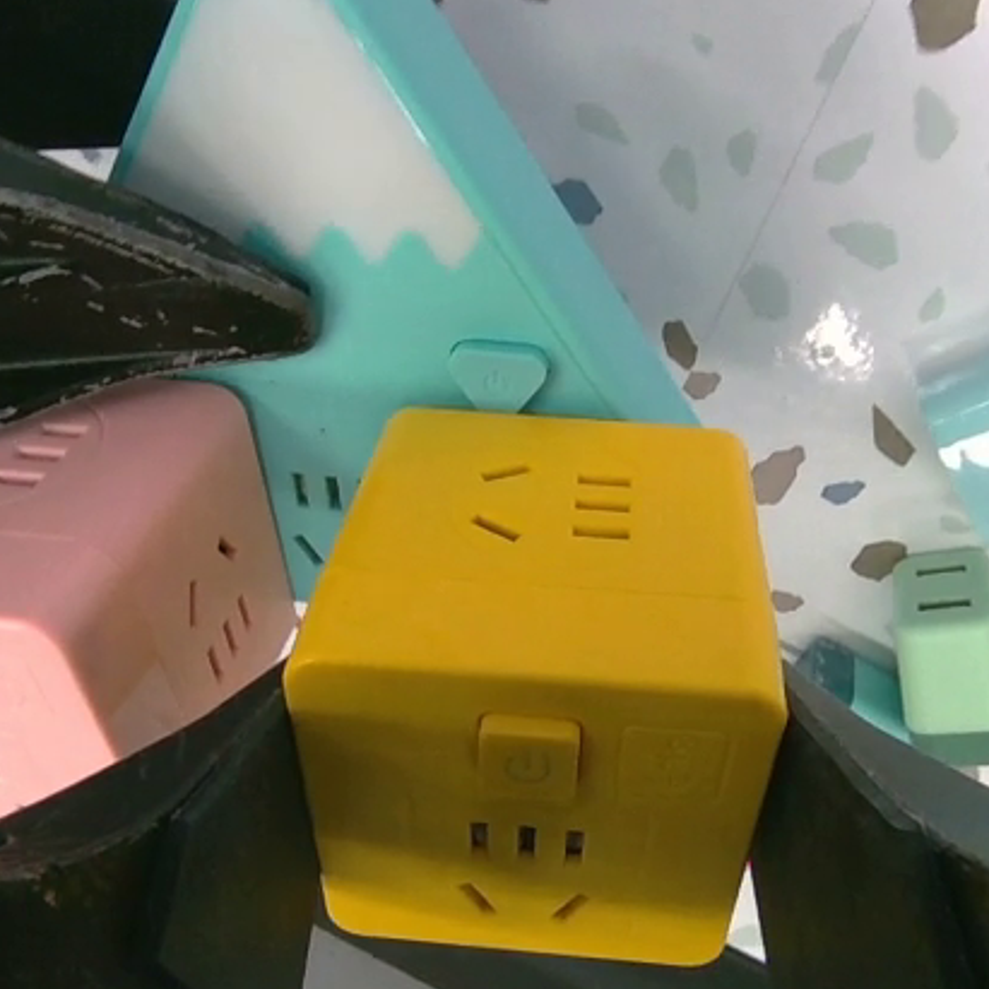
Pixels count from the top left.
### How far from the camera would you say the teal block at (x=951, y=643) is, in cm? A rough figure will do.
About 23 centimetres.

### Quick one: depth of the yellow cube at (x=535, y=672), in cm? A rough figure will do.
It's about 11 centimetres away.

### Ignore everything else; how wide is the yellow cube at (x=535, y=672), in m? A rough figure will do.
It's about 0.06 metres across.

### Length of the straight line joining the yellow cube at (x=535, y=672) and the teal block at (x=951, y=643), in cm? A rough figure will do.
roughly 16 centimetres

